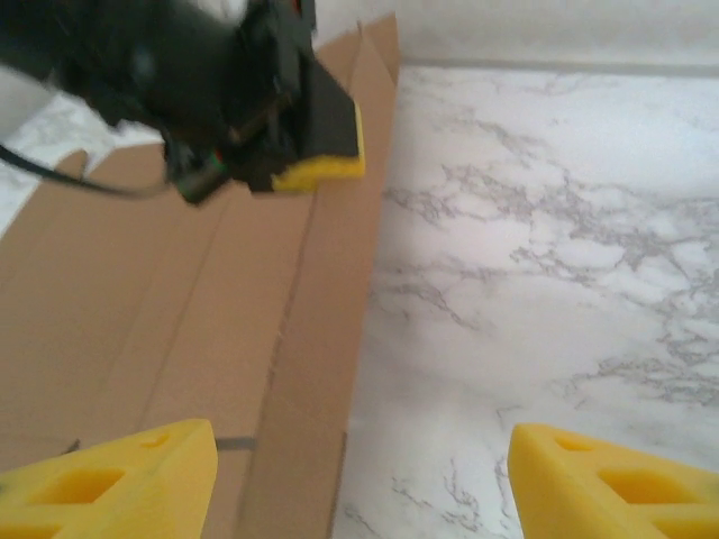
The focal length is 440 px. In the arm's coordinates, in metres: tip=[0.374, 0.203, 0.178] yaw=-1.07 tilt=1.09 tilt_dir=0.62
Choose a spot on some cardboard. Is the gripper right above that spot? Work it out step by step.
Cardboard: at (158, 311)
Where the gripper would land: (439, 535)
Offset right in the image: about -0.187 m
Offset up in the image: about 0.144 m
Image right, in the arm's axes = (cos(yaw), sin(yaw)) = (cos(-1.07), sin(-1.07)) = (0.480, -0.877)
Image up, in the arm's axes = (-sin(yaw), cos(yaw)) = (0.877, 0.480)
Move = offset right * image right + offset up * image up = -0.187 * (0.480, -0.877) + 0.144 * (0.877, 0.480) = (0.037, 0.233) m
Goal = tip + move = (0.374, 0.203) + (0.037, 0.233) = (0.411, 0.436) m
Distance to move = sqrt(0.037^2 + 0.233^2) = 0.236 m
Lined up (within 0.02 m)? 0.236 >= 0.02, so no
